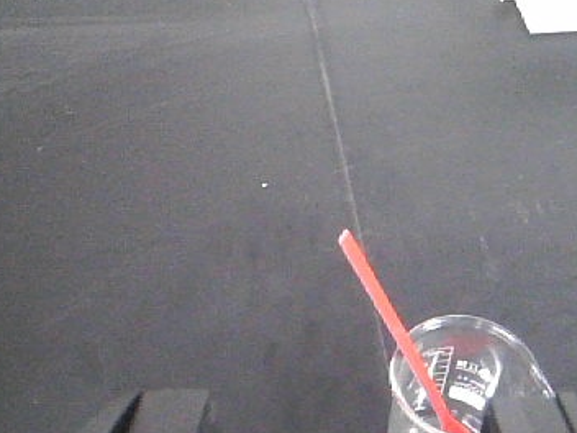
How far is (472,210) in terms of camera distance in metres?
0.46

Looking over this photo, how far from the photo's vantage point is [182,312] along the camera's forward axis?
418 millimetres

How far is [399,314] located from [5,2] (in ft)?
1.25

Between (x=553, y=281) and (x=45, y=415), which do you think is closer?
(x=45, y=415)

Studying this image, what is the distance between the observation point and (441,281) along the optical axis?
1.408 feet

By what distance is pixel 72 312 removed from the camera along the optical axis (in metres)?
0.42

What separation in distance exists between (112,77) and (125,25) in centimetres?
5.9

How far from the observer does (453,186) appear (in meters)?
0.48

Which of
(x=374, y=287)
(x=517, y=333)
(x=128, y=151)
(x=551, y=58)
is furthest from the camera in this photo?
(x=551, y=58)

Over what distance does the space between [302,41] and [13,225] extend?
0.24m

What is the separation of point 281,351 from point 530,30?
0.32 m

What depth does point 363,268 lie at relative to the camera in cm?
30.0

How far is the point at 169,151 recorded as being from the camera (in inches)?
19.71

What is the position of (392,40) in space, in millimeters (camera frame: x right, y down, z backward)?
(74, -126, -577)

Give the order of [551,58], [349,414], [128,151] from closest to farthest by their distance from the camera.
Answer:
[349,414]
[128,151]
[551,58]

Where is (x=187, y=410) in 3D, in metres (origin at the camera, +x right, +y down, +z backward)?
(-0.013, 0.026, -0.108)

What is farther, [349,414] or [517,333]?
[517,333]

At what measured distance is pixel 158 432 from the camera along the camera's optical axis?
4.12 inches

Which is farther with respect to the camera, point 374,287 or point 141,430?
point 374,287

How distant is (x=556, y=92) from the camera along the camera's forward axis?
21.06 inches

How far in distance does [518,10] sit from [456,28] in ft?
0.18

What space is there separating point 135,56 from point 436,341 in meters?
0.33

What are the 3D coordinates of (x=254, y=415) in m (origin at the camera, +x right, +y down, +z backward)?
(-0.016, 0.093, -0.377)
